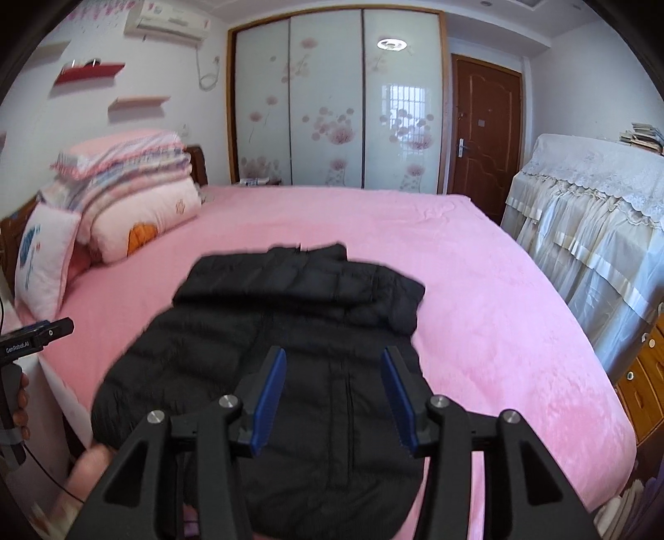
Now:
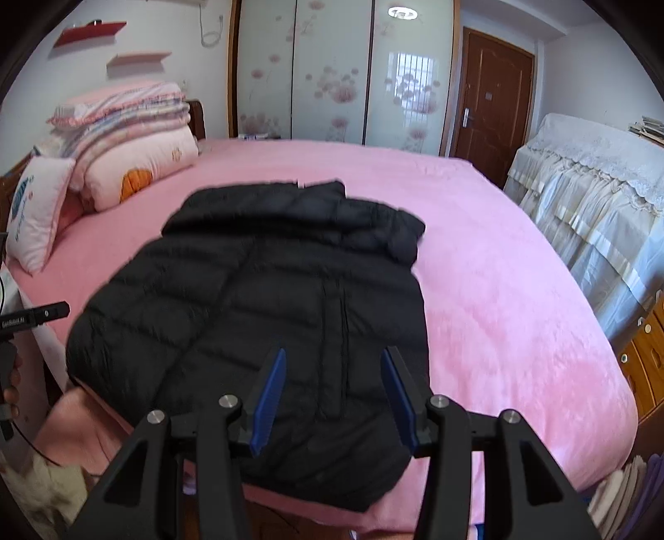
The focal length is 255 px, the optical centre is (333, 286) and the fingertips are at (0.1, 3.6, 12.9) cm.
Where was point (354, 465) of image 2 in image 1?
[360, 523]
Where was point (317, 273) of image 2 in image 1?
[323, 355]
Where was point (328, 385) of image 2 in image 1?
[337, 460]
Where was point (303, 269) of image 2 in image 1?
[310, 351]
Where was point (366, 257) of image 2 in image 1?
[368, 332]
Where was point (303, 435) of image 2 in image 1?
[317, 501]
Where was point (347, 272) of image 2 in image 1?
[351, 352]
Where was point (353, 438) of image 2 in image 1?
[359, 503]
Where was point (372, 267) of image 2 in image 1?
[374, 345]
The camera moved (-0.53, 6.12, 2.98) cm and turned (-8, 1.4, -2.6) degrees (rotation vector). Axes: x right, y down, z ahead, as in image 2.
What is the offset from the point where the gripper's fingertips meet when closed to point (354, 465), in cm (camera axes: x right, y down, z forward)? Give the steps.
Same point in image 1: (360, 523)
Lens distortion: too large to triangulate
Depth by eye ~ 15.9 cm
Right of the camera ~ 1.6 cm
Down from the camera ~ 13.5 cm
Offset = (right, down, depth) - fingertips = (1.6, 13.5, 15.9) - (0.1, 3.6, 12.9) = (1.5, 9.9, 3.0) cm
Between the fingers? no
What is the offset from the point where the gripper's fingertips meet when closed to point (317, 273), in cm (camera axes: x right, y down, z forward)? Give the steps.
Same point in image 1: (323, 355)
Lens distortion: small
Without the rotation = (323, 355) rotated by (8, -1.4, 2.6) degrees = (315, 317)
Disparity in y = 317 - 273 = 44 px
Pixels from centre = 317 - 286 = 31 px
Depth = (focal length * move down - pixels from centre * move ahead) / disparity = (255 * 6.12 - 31 * 2.98) / 44 = (1560.6 - 92.38) / 44 = 1468.22 / 44 = 33.4 cm
Right of the camera = (x - centre x) * depth / focal length = (317 - 333) * 33.4 / 255 = -2.1 cm
Down from the camera = (y - centre y) * depth / focal length = (273 - 286) * 33.4 / 255 = -1.7 cm
Offset = (right, down, depth) - fingertips = (-2.1, -1.7, 33.4) - (0.1, 3.6, 12.9) = (-2.2, -5.3, 20.5) cm
Between the fingers? no
